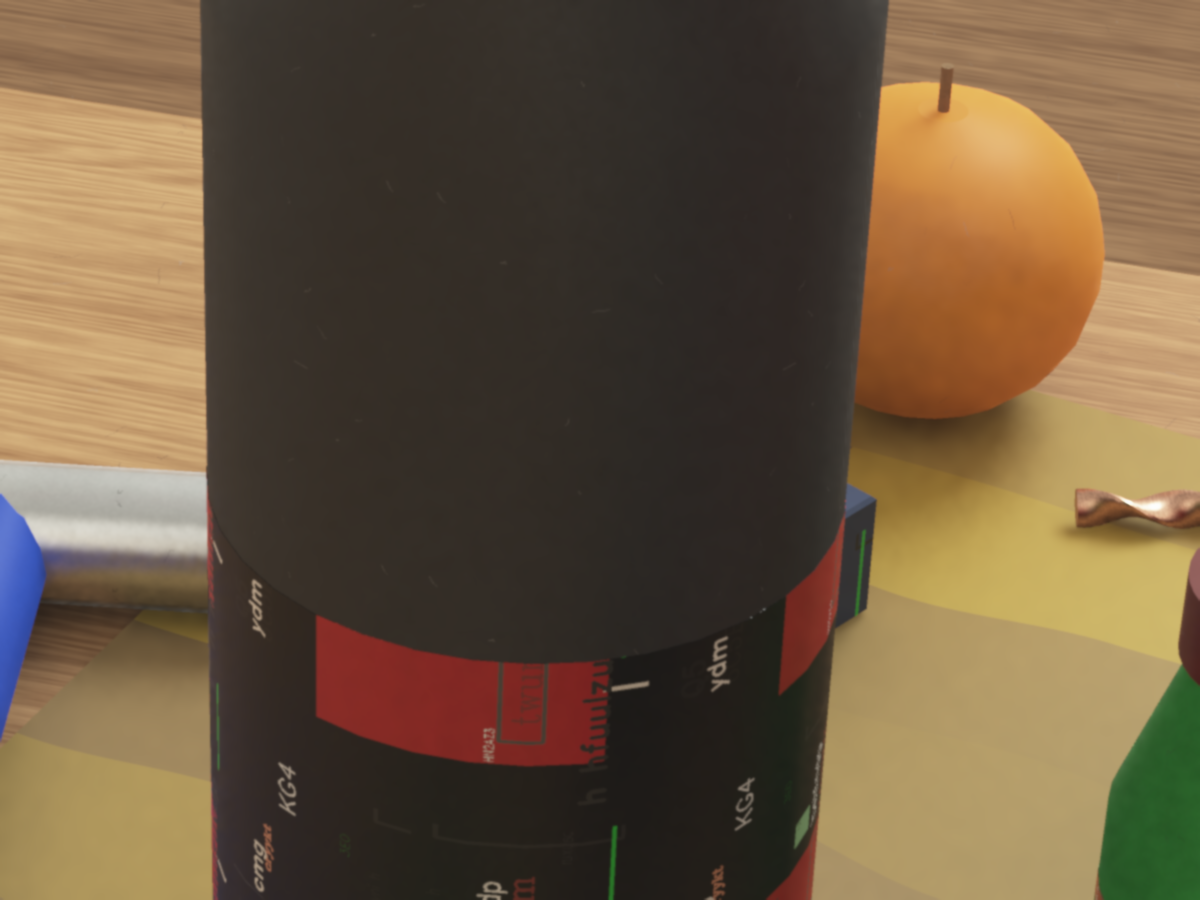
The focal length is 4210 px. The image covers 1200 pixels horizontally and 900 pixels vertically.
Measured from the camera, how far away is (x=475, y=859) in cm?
56.1

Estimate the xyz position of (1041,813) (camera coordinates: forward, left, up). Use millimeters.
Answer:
(771, -81, -67)

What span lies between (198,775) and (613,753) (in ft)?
0.757

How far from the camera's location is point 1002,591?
0.829 m

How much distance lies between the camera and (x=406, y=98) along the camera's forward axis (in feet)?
1.647

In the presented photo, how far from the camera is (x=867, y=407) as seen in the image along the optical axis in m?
0.883

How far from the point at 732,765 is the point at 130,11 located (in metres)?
2.256

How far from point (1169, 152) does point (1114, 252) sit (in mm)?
135

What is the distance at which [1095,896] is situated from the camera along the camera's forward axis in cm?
62.9

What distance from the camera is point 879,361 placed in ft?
2.786

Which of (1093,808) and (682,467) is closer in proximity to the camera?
(682,467)

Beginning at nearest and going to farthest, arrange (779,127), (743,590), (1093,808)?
(779,127) → (743,590) → (1093,808)

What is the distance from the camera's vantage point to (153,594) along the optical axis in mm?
801

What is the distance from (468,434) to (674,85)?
0.175 ft

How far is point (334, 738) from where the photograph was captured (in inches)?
22.01

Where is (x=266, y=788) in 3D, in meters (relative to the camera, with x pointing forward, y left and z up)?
(0.575, 0.046, -0.046)

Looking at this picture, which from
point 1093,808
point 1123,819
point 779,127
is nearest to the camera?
point 779,127

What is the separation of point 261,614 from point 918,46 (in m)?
2.249

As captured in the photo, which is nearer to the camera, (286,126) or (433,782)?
(286,126)

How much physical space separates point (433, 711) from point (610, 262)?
0.072 metres

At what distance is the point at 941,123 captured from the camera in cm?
85.0

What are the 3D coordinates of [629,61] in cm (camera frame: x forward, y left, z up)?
(50.1, -0.4, 4.6)

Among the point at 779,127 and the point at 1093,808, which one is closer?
the point at 779,127
